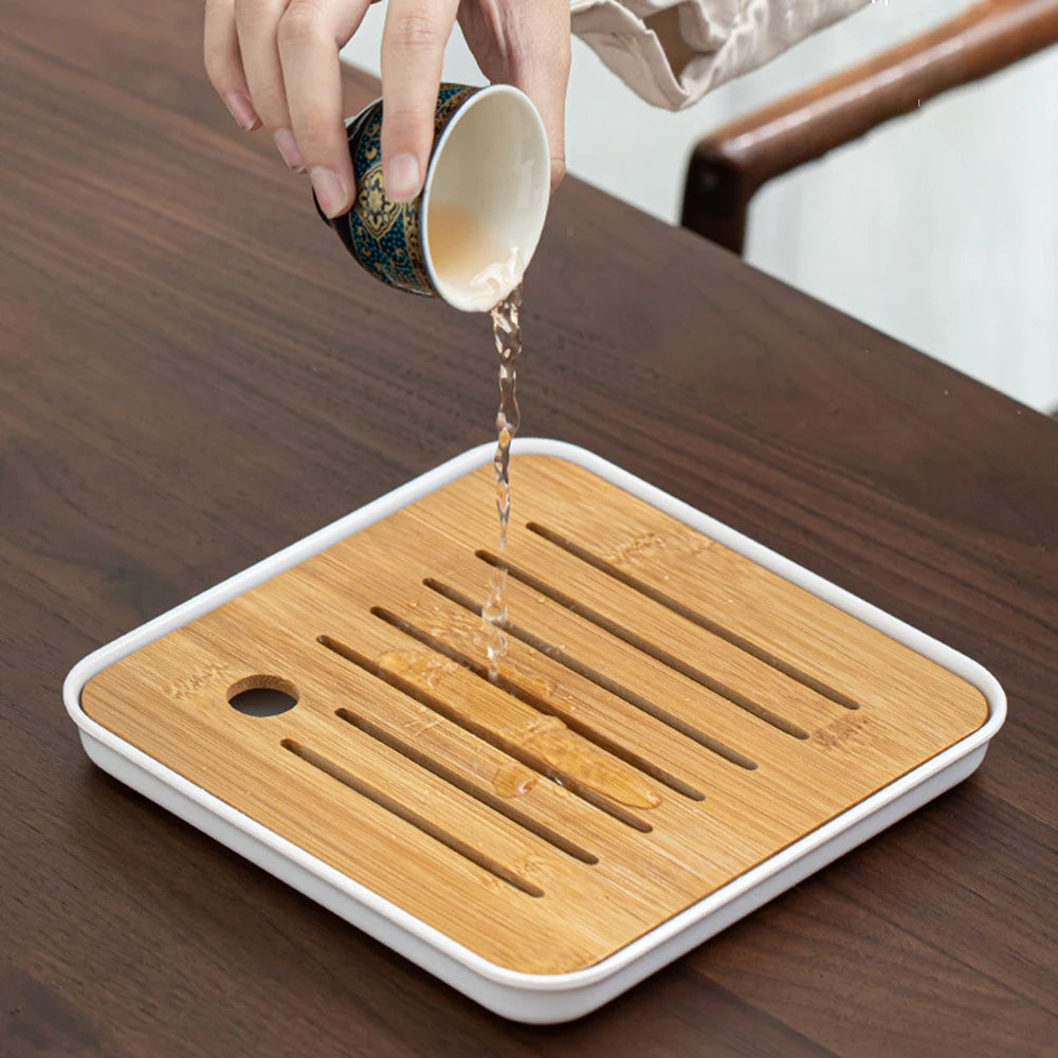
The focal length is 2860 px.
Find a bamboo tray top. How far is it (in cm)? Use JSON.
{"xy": [570, 728], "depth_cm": 82.5}
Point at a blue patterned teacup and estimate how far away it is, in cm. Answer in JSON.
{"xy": [455, 199], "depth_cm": 84.7}
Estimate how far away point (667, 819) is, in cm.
79.0
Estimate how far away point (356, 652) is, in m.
0.85
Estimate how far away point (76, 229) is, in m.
1.07
